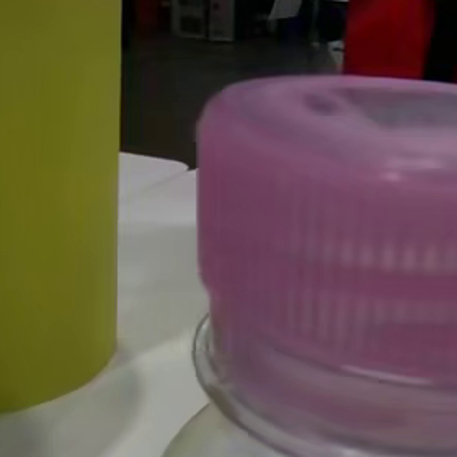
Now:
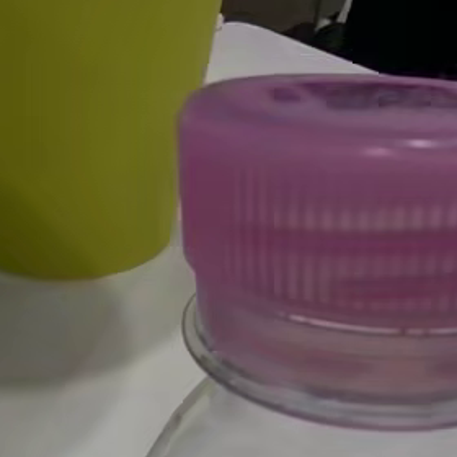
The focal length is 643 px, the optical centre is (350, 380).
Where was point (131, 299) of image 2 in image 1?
[60, 426]
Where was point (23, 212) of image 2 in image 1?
out of view
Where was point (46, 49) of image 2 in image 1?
out of view
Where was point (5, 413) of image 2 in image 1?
out of view
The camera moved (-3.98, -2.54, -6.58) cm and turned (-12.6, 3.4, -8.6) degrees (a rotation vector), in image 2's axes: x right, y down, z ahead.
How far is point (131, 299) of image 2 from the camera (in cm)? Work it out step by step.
In image 1: (60, 426)
Lens distortion: small
Without the rotation = (60, 426) rotated by (12.6, -3.4, 8.6) degrees = (15, 234)
Shift in x = 15 - 131 = -116 px
Pixels from centre = 15 - 350 = -335 px
Depth = (focal length × move right - pixels from centre × move ahead) / shift = (643 × (-3.98) - (-335) × (-6.58)) / (-116) = (-2559.14 - 2204.3) / (-116) = -4763.44 / (-116) = 41.1 cm
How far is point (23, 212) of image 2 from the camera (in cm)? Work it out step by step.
In image 1: out of view, so can't triangulate
Estimated depth ≈ 35.9 cm
